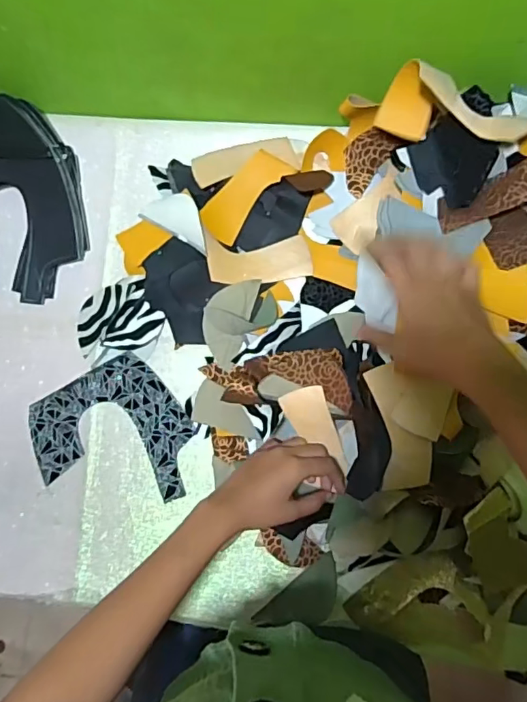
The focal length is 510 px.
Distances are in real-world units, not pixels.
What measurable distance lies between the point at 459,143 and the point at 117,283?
15.93 inches

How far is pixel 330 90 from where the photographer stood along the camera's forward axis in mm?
553

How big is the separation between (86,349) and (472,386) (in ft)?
1.462

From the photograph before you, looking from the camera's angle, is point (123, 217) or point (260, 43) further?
point (123, 217)

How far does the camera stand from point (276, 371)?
1.841 feet

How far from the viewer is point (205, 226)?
60.0 cm

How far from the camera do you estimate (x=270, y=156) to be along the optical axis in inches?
23.49

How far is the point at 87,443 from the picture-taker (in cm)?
62.0

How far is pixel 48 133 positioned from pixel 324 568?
0.607 meters

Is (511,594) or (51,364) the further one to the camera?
(51,364)

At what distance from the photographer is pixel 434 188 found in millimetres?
536

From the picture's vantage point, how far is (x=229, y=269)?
0.608m

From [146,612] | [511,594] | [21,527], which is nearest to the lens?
[146,612]

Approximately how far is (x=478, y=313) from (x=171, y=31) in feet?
1.239

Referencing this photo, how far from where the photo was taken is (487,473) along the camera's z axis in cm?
49.3

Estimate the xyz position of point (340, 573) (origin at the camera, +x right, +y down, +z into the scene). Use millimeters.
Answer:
(87, 252, 583)

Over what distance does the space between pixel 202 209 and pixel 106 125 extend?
177 millimetres

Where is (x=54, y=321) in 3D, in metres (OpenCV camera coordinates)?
(-0.259, -0.037, 0.638)

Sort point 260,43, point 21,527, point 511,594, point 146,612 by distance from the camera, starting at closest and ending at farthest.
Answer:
1. point 146,612
2. point 260,43
3. point 511,594
4. point 21,527

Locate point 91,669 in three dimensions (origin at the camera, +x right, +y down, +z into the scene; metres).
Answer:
(-0.125, 0.231, 0.374)

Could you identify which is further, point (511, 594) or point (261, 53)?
point (511, 594)

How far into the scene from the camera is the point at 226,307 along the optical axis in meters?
0.607

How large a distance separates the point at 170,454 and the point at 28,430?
0.178 m
